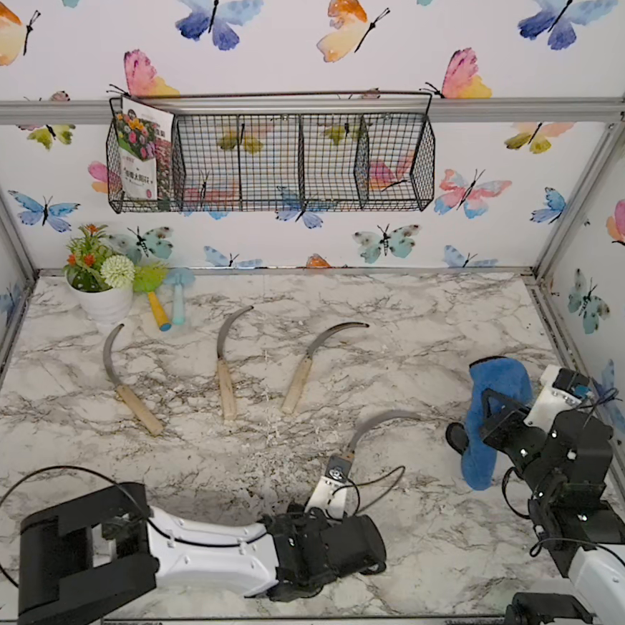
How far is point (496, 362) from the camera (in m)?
0.82
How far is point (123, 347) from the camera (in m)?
1.10
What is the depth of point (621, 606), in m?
0.51
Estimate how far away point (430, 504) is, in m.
0.90
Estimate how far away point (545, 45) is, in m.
0.89
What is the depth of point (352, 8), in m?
0.85
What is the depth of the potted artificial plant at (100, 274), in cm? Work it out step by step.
Edge pixels: (78, 230), (121, 317)
Real size ≈ 19.2 cm
Apparent size = sqrt((121 - 78)^2 + (317 - 230)^2) = 97 px
Focal length ≈ 540 px
Distance = focal length * real size / apparent size = 540 * 19.2 / 97 = 106.9 cm
